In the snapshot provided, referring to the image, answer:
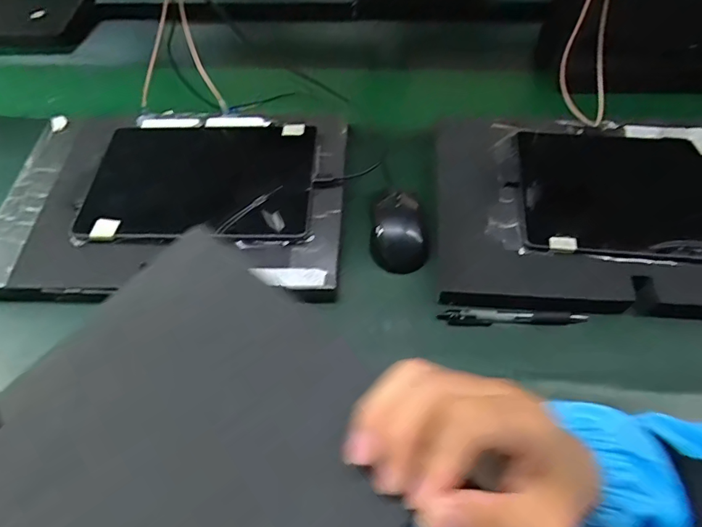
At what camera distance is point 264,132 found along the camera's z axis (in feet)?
1.865

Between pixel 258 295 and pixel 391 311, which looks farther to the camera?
pixel 391 311

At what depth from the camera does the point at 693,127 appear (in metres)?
0.548

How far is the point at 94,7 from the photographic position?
0.813 m

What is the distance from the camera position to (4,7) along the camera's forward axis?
0.804 meters

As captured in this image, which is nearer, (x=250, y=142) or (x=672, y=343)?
(x=672, y=343)

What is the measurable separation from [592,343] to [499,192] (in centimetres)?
18.8

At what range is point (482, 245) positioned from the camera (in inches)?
19.22

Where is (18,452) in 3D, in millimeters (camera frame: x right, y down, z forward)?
(-204, 116, 286)

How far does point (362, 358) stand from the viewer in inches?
20.55

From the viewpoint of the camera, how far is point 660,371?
0.459 metres

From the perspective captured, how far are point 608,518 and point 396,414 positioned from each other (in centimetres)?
14.3

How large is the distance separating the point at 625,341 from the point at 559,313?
0.083 metres

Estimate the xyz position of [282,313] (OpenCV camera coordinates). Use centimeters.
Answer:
(-4.9, 3.6, 33.4)

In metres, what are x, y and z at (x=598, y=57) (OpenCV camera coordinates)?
(0.298, -0.247, 0.560)

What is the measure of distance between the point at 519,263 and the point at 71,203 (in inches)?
19.17

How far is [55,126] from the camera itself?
1.965 feet

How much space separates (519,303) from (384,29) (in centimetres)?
70.2

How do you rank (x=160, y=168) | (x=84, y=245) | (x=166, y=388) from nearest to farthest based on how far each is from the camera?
1. (x=166, y=388)
2. (x=84, y=245)
3. (x=160, y=168)

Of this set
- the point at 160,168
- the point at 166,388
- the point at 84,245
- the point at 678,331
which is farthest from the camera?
the point at 160,168

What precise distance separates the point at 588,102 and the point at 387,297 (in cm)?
37.1

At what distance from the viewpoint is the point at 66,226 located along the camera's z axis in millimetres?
504

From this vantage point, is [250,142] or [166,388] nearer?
[166,388]
